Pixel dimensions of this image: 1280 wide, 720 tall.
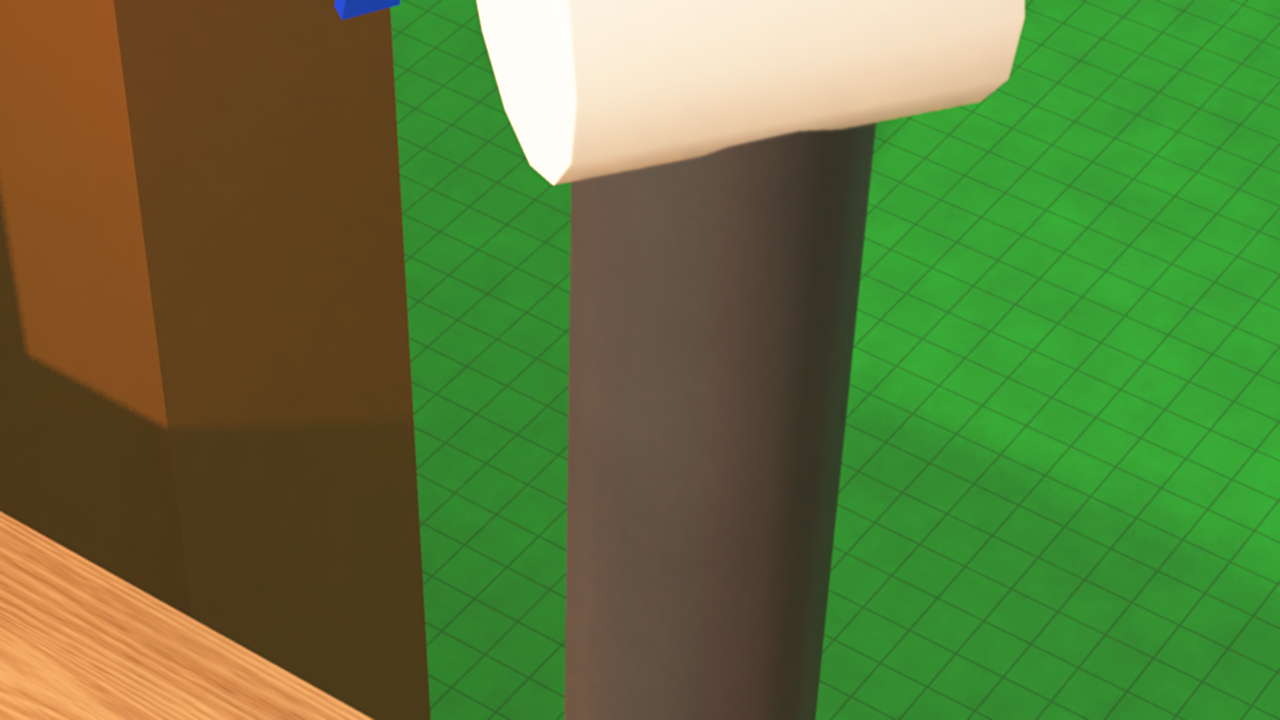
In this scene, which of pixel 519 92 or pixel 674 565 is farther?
pixel 674 565

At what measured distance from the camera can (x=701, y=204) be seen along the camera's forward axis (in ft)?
2.408

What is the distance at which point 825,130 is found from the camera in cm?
72.7

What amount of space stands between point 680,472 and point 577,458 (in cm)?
3.8

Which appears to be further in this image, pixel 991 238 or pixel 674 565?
pixel 991 238

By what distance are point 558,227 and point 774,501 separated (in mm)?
1935

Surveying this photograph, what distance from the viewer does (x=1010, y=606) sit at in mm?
2417

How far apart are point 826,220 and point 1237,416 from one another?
1.872 meters

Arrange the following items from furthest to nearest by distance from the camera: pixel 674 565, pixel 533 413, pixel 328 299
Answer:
1. pixel 533 413
2. pixel 328 299
3. pixel 674 565

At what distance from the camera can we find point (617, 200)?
2.447 feet

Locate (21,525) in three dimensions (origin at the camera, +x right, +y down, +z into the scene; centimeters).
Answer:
(-27.8, 7.4, 146.5)

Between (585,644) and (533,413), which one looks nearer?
(585,644)

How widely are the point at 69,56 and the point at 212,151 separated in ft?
0.333

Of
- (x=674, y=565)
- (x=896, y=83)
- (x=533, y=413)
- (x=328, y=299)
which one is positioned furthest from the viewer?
(x=533, y=413)

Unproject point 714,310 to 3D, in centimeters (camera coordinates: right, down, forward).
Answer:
(1.7, -1.1, 75.7)

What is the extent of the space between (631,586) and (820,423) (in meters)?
0.071

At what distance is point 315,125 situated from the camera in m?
1.716

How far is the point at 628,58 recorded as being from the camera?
26.68 inches

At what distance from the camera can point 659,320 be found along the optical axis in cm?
76.3

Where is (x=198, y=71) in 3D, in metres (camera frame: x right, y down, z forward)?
(-0.218, -0.142, 1.608)

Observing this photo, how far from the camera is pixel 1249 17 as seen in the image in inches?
116.58

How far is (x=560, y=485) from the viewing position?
2.509 metres

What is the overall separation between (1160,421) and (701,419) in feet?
5.989
